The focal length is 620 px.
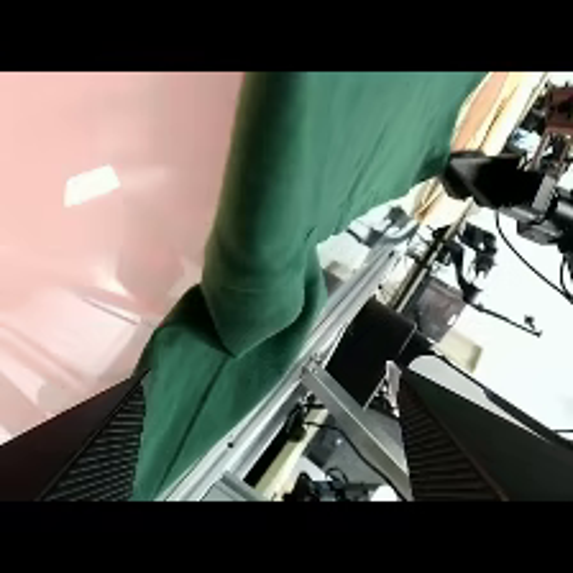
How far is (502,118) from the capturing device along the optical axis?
3.110ft

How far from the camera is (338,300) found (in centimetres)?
72.8

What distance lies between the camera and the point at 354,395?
0.785m

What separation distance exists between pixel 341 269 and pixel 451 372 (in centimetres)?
18.3

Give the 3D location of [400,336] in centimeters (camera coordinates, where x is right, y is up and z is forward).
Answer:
(16.3, -4.9, 75.2)

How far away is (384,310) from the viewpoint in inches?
30.66

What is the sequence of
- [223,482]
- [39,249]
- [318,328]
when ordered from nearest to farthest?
[39,249] < [223,482] < [318,328]

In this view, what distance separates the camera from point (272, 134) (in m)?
0.221

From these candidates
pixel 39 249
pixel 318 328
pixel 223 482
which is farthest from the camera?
pixel 318 328

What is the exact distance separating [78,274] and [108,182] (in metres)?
0.039

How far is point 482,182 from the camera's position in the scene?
648mm

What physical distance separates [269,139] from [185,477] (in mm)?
320

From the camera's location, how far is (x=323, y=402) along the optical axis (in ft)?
1.988

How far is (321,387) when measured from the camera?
608 mm

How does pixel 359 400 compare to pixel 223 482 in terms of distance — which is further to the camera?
pixel 359 400

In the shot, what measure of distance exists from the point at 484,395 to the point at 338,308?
0.195 meters

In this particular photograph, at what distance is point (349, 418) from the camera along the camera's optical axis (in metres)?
0.587

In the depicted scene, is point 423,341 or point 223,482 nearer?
point 223,482

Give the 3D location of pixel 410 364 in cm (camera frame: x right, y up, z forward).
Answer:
(17.3, -8.3, 74.3)

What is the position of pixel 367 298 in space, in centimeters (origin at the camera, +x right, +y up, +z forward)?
(12.6, -0.2, 77.7)

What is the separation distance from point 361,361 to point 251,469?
0.708ft

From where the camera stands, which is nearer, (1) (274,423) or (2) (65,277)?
(2) (65,277)

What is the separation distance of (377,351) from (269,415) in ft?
0.721
